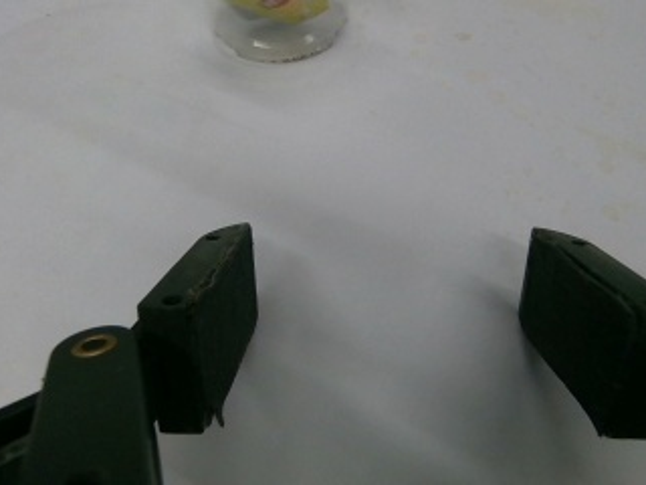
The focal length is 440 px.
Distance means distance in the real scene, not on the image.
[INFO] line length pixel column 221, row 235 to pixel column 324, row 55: 9 cm
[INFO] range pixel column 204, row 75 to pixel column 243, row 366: 10 cm
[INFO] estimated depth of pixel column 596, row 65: 15 cm
